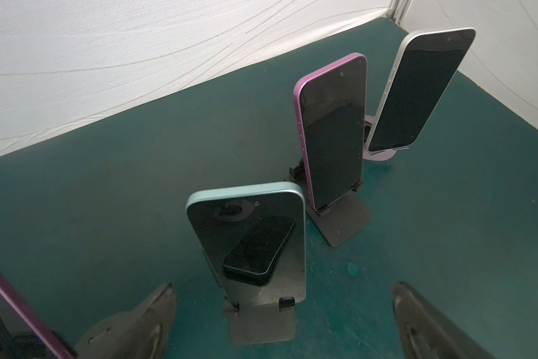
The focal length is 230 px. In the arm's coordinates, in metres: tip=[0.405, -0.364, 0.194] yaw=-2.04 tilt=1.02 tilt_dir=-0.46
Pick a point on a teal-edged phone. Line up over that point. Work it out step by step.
Teal-edged phone: at (246, 241)
Spot straight below the gripper: (281, 310)
Gap right in the picture ≈ -0.023 m
Gap up in the picture ≈ 0.036 m
Picture right, in the arm's axes = (cos(yaw), sin(yaw)) = (cos(-2.04), sin(-2.04)) = (-0.452, -0.892)
Picture up, in the arm's axes = (-sin(yaw), cos(yaw)) = (0.892, -0.452)
Move = gap right × picture right + gap up × picture up = -0.023 × (-0.452, -0.892) + 0.036 × (0.892, -0.452) = (0.043, 0.004) m
Goal = tip + move = (0.405, -0.364) + (0.043, 0.004) = (0.448, -0.360) m
Length of the move = √(0.043² + 0.004²) = 0.043 m
Lined up before the move (within 0.02 m)? 0.043 ≥ 0.02, so no
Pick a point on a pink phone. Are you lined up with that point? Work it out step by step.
Pink phone: at (331, 132)
Spot straight below the gripper: (281, 310)
Gap right in the picture ≈ 0.046 m
Gap up in the picture ≈ 0.129 m
Picture right, in the arm's axes = (cos(yaw), sin(yaw)) = (cos(-2.04), sin(-2.04)) = (-0.452, -0.892)
Picture up, in the arm's axes = (-sin(yaw), cos(yaw)) = (0.892, -0.452)
Move = gap right × picture right + gap up × picture up = 0.046 × (-0.452, -0.892) + 0.129 × (0.892, -0.452) = (0.094, -0.099) m
Goal = tip + move = (0.405, -0.364) + (0.094, -0.099) = (0.499, -0.463) m
Length of the move = √(0.094² + (-0.099)²) = 0.137 m
Lined up (within 0.02 m)? 0.137 ≥ 0.02, so no
